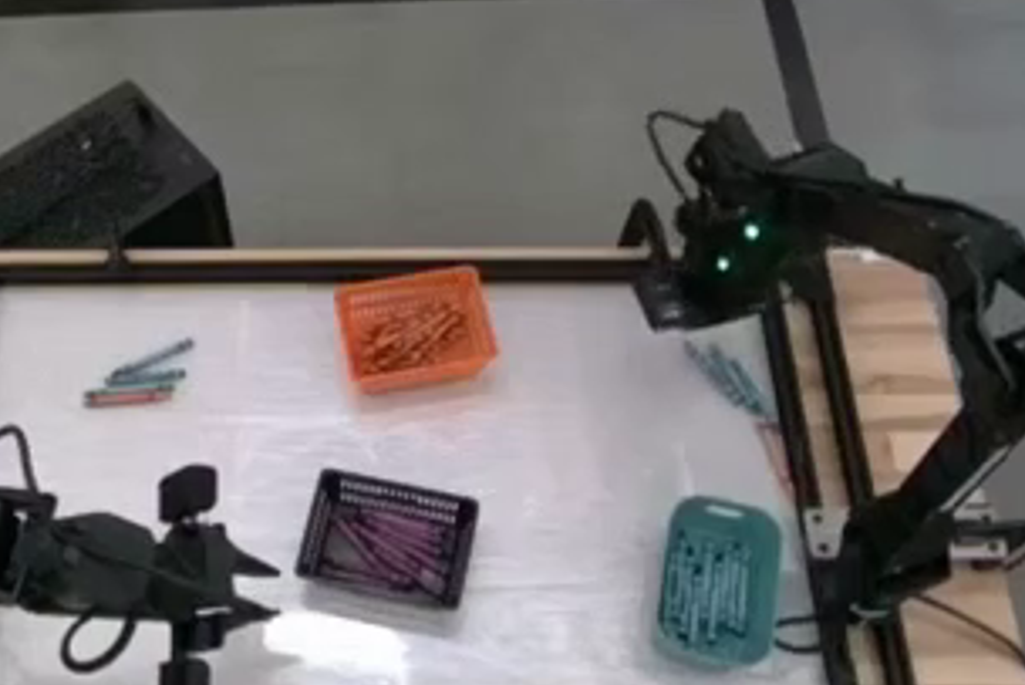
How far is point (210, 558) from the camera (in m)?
0.774
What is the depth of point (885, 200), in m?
0.793
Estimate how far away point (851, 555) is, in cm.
92.5
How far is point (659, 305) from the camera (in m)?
1.005
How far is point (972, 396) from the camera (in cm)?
72.1
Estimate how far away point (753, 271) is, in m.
0.964
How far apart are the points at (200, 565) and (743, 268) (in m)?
0.555
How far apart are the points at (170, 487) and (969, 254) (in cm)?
59.9
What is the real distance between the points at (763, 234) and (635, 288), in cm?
13.7
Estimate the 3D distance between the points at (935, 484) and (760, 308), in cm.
28.0
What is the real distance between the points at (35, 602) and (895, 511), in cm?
68.7
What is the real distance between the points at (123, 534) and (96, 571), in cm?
3.1
